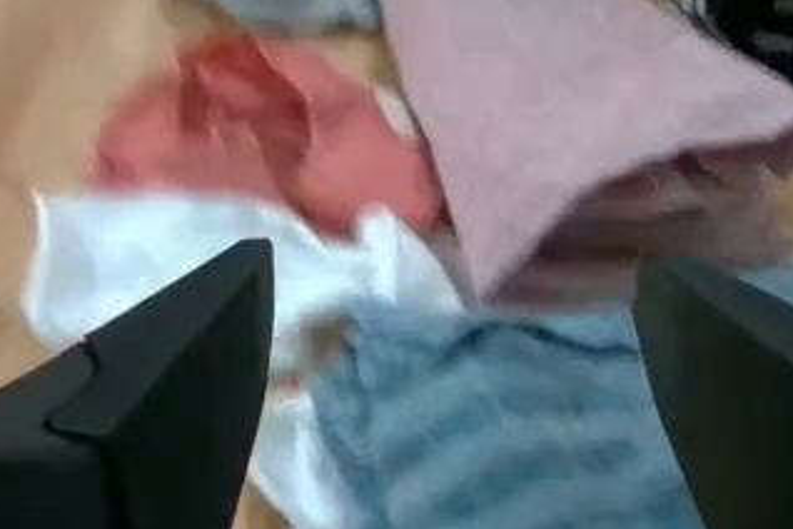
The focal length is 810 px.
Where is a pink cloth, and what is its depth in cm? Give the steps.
Pixel: (592, 111)
Edge pixels: (432, 146), (730, 52)
Size in pixels = sqrt((730 - 432)**2 + (146 - 52)**2) = 312 px
True size ~ 14.8 cm
Distance = focal length * true size / size in pixels = 810 * 14.8 / 312 = 38.4 cm
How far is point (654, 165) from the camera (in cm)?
35.2
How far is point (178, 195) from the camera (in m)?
0.359
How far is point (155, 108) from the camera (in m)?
0.412
